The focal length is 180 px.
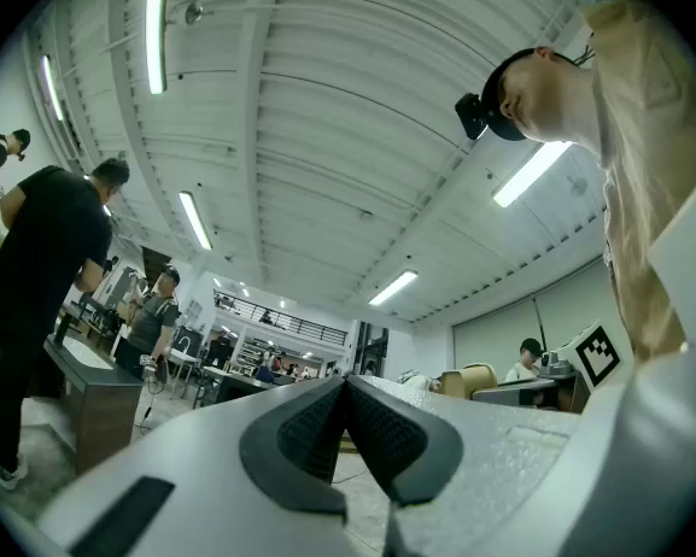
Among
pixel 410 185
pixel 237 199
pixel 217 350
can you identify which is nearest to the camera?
pixel 410 185

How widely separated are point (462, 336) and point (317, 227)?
338.2 cm

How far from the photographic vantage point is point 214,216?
244.2cm

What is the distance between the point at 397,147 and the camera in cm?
137.9

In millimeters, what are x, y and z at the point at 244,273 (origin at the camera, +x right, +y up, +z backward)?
(-2362, 132, -3821)

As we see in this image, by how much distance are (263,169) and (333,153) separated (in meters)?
0.814

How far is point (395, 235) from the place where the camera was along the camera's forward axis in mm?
2259

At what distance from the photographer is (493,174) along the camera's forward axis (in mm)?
1313

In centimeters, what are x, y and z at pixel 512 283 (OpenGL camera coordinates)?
(260.6, -7.3, -232.6)

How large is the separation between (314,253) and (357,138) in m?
1.818

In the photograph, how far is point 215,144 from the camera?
4.814ft

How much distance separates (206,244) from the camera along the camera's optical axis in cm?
249.7

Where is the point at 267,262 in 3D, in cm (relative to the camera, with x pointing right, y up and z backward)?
(-155.4, 31.8, -332.7)

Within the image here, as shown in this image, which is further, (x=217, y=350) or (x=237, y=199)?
(x=217, y=350)

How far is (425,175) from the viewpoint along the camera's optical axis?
5.047 ft

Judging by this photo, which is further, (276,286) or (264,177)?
(276,286)

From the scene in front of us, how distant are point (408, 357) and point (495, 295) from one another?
2.530 m

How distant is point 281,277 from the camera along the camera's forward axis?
3746 millimetres

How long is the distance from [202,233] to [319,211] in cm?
183.5

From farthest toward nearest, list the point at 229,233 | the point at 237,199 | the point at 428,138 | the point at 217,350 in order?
the point at 217,350
the point at 229,233
the point at 237,199
the point at 428,138

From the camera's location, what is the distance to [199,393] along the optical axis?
7.773 feet

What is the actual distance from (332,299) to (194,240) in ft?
10.701

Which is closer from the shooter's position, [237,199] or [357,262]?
[237,199]
